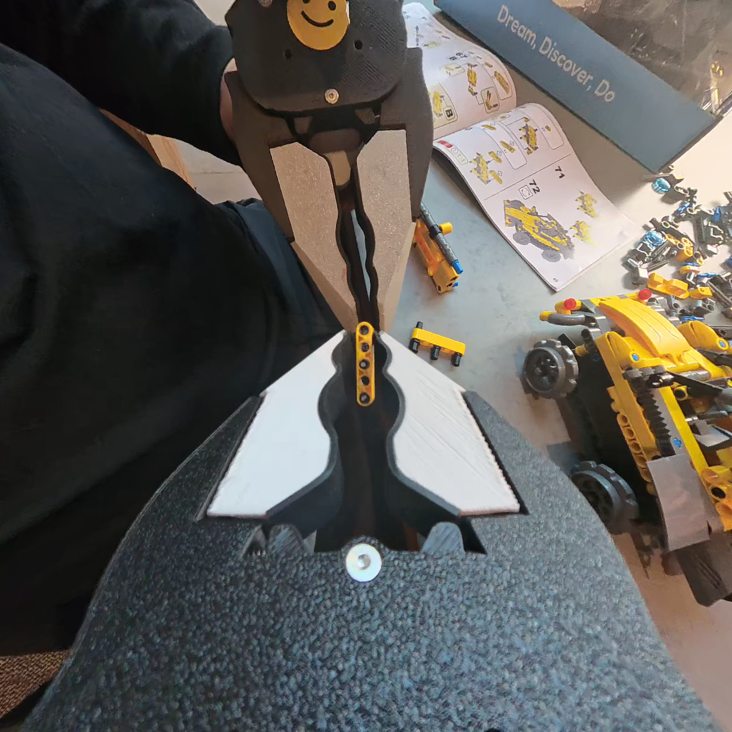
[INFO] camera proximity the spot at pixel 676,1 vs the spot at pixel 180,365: the spot at pixel 180,365
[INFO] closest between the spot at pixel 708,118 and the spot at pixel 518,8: the spot at pixel 708,118
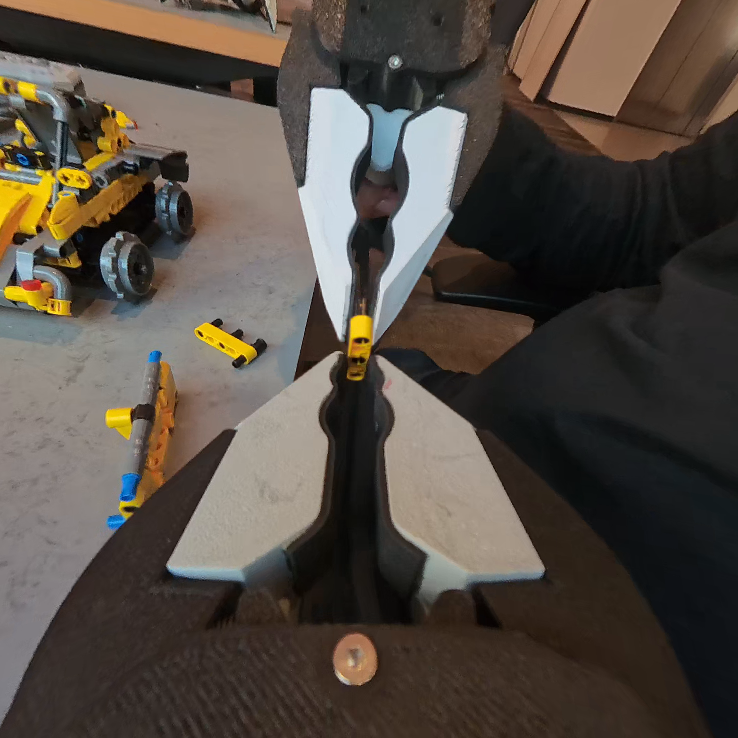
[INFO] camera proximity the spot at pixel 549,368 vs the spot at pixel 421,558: the spot at pixel 421,558
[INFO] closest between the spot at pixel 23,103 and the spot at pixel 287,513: the spot at pixel 287,513
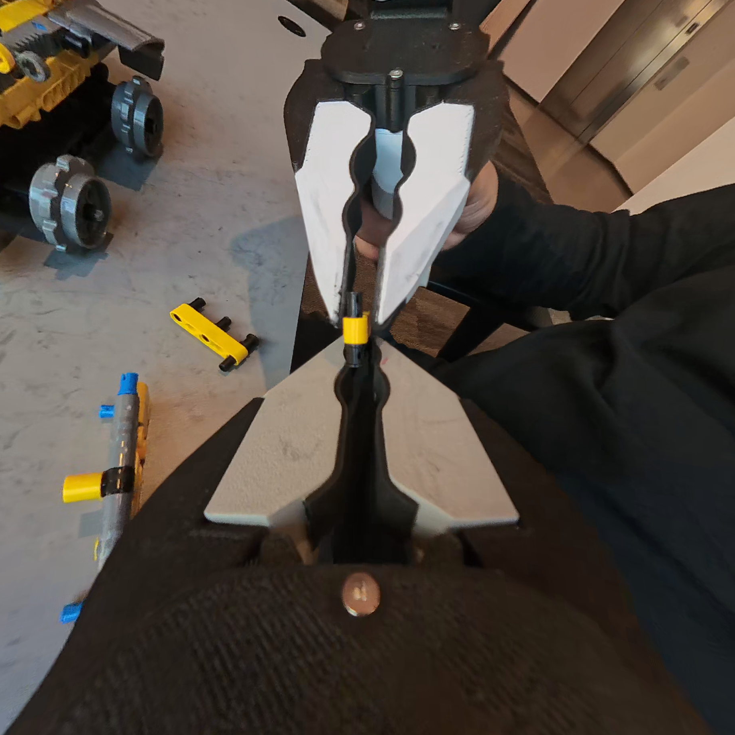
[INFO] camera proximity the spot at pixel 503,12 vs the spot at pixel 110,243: the spot at pixel 110,243
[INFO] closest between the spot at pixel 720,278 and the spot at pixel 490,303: the spot at pixel 720,278
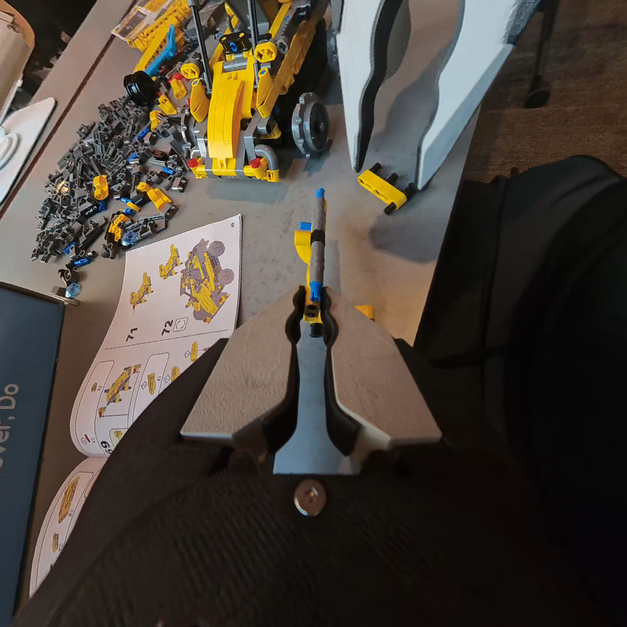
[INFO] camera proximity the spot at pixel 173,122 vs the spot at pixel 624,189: the spot at pixel 624,189
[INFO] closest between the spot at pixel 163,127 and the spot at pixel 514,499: the spot at pixel 514,499
